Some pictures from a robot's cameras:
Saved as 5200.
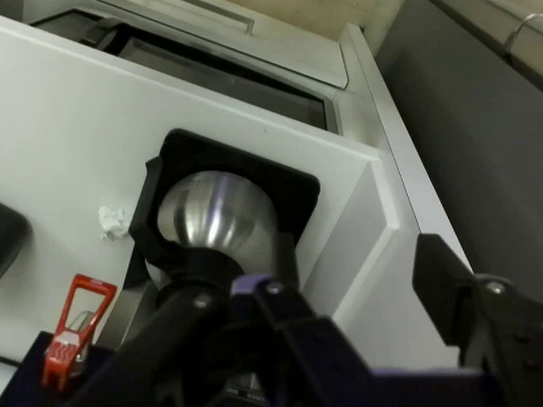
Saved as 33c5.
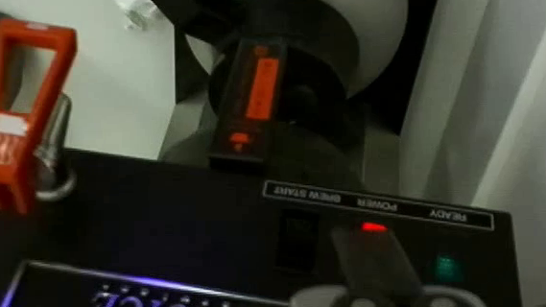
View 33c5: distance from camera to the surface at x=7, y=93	9.5 inches
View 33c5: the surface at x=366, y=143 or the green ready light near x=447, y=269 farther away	the surface at x=366, y=143
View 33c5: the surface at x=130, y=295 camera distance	9.7 inches
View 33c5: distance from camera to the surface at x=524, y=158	19.8 inches
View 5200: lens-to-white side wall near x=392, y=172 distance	22.3 inches
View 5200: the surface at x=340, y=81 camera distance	40.0 inches
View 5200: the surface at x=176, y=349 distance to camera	3.9 inches
